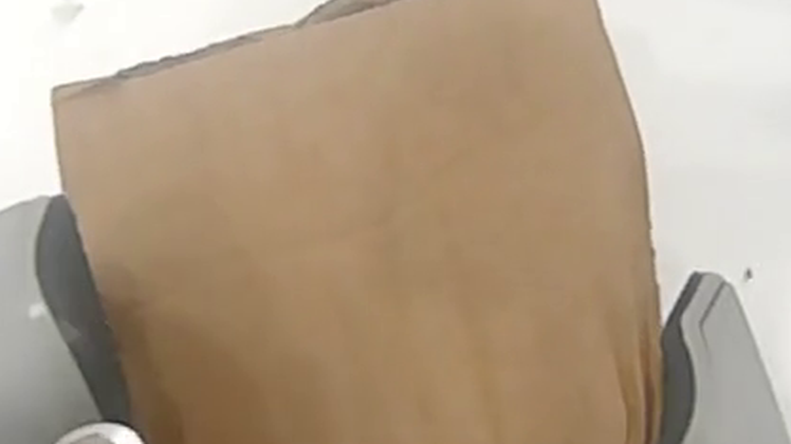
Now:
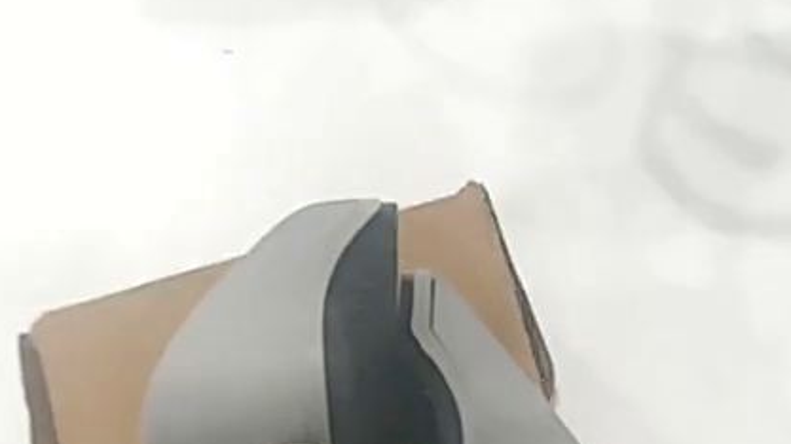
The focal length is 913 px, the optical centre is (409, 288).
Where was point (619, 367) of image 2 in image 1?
out of view
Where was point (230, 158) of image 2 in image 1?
hidden
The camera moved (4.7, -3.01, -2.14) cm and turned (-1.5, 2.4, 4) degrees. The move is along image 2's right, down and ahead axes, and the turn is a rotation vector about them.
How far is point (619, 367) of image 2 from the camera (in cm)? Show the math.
Same point in image 1: out of view, so can't triangulate
Depth by eye: about 21.7 cm
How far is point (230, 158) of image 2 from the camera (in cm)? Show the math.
Same point in image 1: hidden, so can't triangulate
Depth by eye: about 24.8 cm
